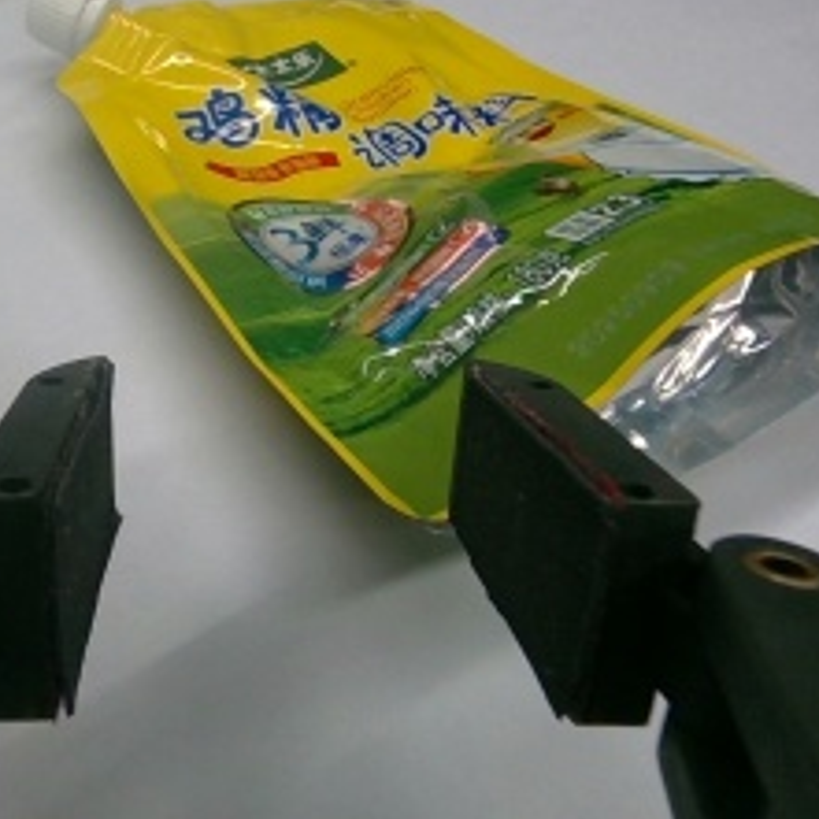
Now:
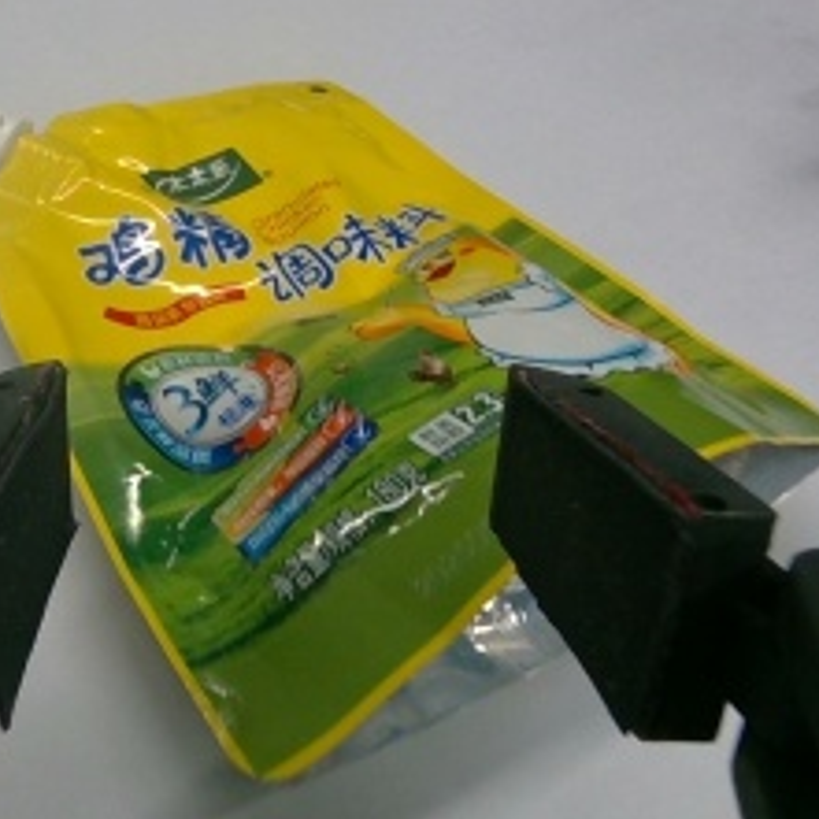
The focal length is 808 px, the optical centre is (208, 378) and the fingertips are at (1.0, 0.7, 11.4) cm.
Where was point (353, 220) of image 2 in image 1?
[443, 100]
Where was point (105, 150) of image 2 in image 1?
[191, 37]
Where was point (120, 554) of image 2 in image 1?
[254, 351]
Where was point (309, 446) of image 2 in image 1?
[435, 255]
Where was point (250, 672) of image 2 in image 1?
[398, 440]
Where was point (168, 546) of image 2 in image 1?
[298, 346]
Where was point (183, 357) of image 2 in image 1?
[285, 207]
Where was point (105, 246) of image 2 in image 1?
[200, 112]
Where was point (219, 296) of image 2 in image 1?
[314, 162]
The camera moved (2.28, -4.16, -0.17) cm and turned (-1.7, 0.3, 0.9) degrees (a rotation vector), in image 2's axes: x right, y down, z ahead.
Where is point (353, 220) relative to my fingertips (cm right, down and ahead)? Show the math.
Match in image 1: (443, 100)
Lens distortion: small
Without the rotation = (443, 100) rotated by (1.7, -0.3, -0.9) degrees = (436, 70)
Parallax in y = 70 - 220 = -150 px
Pixels from centre = 70 - 378 = -308 px
Depth = (focal length × move down - pixels from centre × move ahead) / parallax = (808 × (-4.16) - (-308) × (-0.17)) / (-150) = (-3361.28 - 52.36) / (-150) = -3413.64 / (-150) = 22.8 cm
Right of the camera = (x - centre x) × depth / focal length = (353 - 208) × 22.8 / 808 = 4.1 cm
Down from the camera = (y - centre y) × depth / focal length = (220 - 378) × 22.8 / 808 = -4.5 cm
Offset = (right, down, depth) - fingertips = (4.1, -4.5, 22.8) - (1.0, 0.7, 11.4) = (3.1, -5.2, 11.4) cm
Between the fingers? no
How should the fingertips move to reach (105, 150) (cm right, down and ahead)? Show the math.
Match in image 1: (191, 37)
Lens distortion: small
Without the rotation = (191, 37) rotated by (1.7, -0.3, -0.9) degrees = (181, 9)
Parallax in y = 9 - 150 = -141 px
Pixels from centre = 9 - 378 = -369 px
Depth = (focal length × move down - pixels from centre × move ahead) / parallax = (808 × (-4.16) - (-369) × (-0.17)) / (-141) = (-3361.28 - 62.73) / (-141) = -3424.01 / (-141) = 24.3 cm
Right of the camera = (x - centre x) × depth / focal length = (105 - 208) × 24.3 / 808 = -3.1 cm
Down from the camera = (y - centre y) × depth / focal length = (150 - 378) × 24.3 / 808 = -6.9 cm
Offset = (right, down, depth) - fingertips = (-3.1, -6.9, 24.3) - (1.0, 0.7, 11.4) = (-4.1, -7.6, 12.9) cm
Between the fingers? no
